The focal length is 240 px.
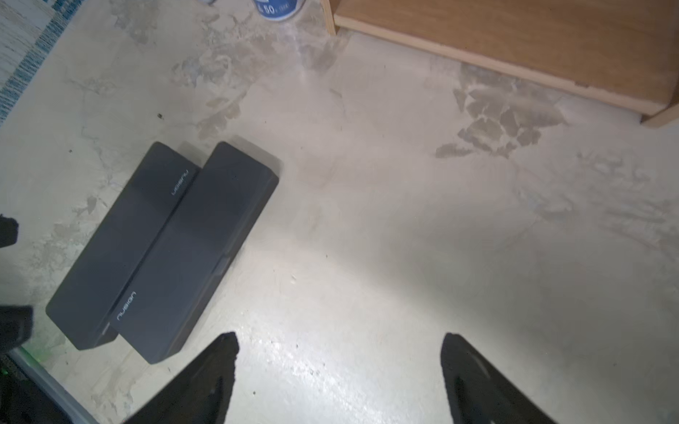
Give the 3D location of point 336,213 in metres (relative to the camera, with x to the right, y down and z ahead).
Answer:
(-0.003, 0.001, 0.243)

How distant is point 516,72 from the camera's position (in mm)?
228

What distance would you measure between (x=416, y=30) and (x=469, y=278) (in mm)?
231

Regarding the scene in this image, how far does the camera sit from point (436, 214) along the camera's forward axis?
22.8 cm

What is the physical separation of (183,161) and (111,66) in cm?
22.8

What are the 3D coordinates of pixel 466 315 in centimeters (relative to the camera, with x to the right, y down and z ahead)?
(10.8, 8.2, 20.7)

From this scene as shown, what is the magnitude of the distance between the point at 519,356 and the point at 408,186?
0.157 metres

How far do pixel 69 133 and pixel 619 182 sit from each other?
24.41 inches

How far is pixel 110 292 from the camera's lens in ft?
0.783

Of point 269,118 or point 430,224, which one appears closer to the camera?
point 430,224

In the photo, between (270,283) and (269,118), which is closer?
(270,283)

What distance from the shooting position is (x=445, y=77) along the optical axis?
10.08 inches

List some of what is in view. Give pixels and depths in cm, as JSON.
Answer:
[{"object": "shelf", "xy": [522, 41], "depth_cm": 22.7}, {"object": "black pencil cases", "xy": [164, 251], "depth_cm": 23.8}]

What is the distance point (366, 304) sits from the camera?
22.1 centimetres

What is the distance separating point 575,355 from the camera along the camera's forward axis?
0.624ft

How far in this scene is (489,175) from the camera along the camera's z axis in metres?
0.228

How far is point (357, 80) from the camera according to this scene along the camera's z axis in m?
0.272

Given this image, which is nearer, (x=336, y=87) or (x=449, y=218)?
(x=449, y=218)
